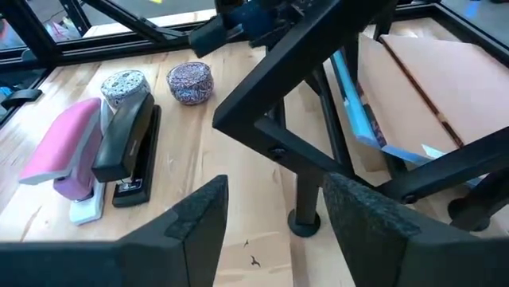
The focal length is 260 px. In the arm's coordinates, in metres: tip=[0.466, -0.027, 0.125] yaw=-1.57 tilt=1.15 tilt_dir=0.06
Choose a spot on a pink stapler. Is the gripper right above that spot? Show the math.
Pink stapler: at (60, 163)
Spot straight below the gripper: (288, 286)
Gap right in the picture ~ -0.188 m
Gap up in the picture ~ 0.081 m
Picture right, in the arm's axes = (cos(yaw), sin(yaw)) = (cos(-1.57), sin(-1.57)) = (0.001, -1.000)
Picture up, in the arm's axes = (-sin(yaw), cos(yaw)) = (1.000, 0.001)
Move = gap right * picture right + gap up * picture up = -0.188 * (0.001, -1.000) + 0.081 * (1.000, 0.001) = (0.081, 0.188) m
Goal = tip + move = (0.466, -0.027) + (0.081, 0.188) = (0.547, 0.161) m
Length of the move = sqrt(0.081**2 + 0.188**2) = 0.205 m
Lined up (within 0.02 m)? 0.205 >= 0.02, so no
